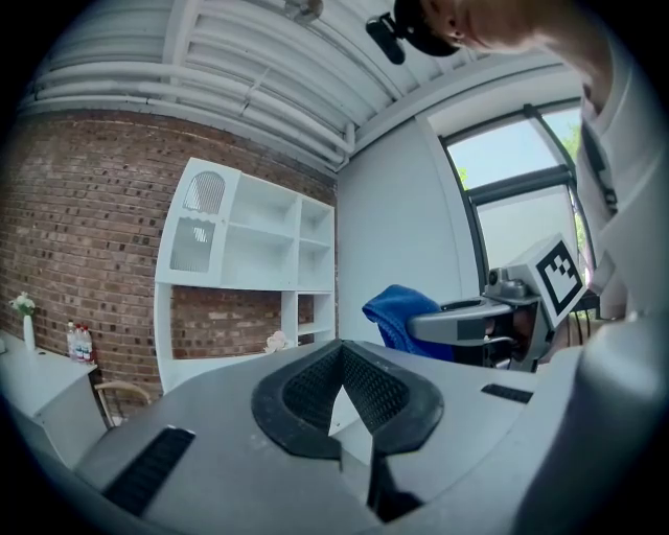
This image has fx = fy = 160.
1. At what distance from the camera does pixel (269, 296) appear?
106.3 centimetres
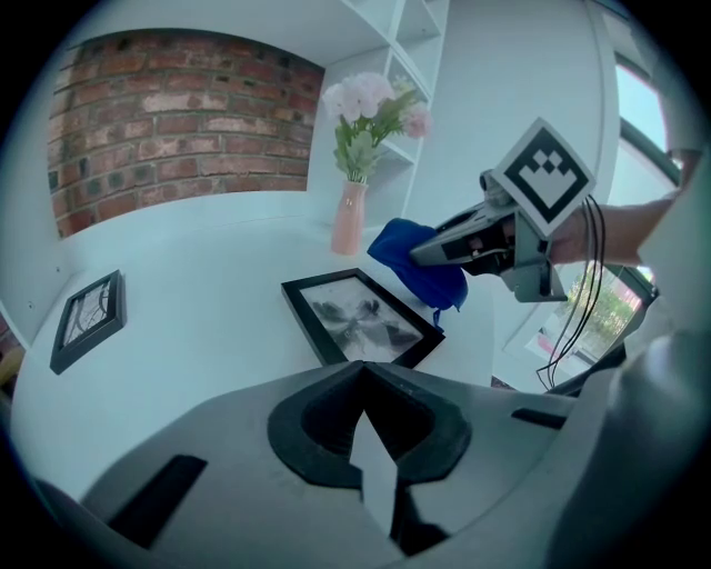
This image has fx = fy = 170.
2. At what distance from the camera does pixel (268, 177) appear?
44.9 centimetres
